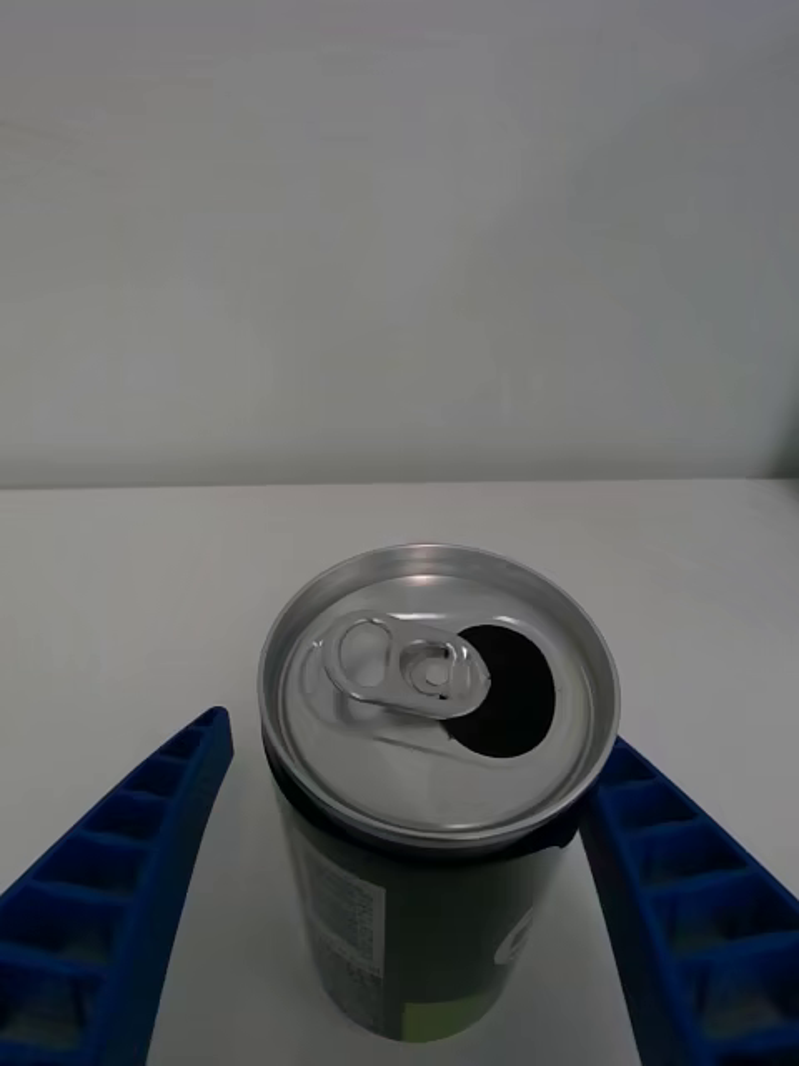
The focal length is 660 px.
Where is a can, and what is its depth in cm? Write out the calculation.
Pixel: (425, 757)
Edges: (261, 720), (563, 847)
Apparent span = √((563 - 261)² + (847 - 720)²) = 328 px
Physical span ≈ 4.6 cm
Distance = focal length · physical span / apparent span = 660 · 4.6 / 328 = 9.3 cm
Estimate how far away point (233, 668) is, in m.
0.23
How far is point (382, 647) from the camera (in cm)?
10.0
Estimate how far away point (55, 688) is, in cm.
21.9
